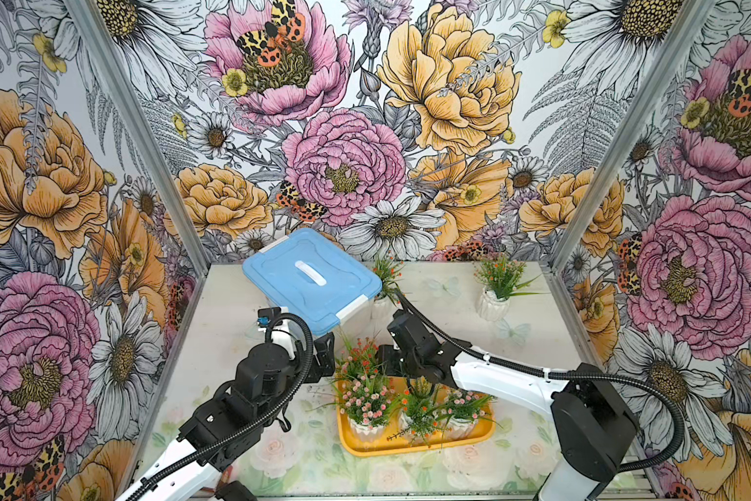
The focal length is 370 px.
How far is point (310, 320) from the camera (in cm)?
86.8
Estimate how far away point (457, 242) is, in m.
1.225
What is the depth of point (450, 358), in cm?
62.9
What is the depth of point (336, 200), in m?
1.102
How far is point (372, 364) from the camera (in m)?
0.799
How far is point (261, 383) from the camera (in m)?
0.503
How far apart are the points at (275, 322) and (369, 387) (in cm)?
29.7
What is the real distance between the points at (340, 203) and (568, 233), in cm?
72.2
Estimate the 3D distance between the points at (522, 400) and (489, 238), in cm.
78.4
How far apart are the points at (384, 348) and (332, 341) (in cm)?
14.3
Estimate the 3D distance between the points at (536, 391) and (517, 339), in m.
0.584
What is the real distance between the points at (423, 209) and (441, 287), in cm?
25.1
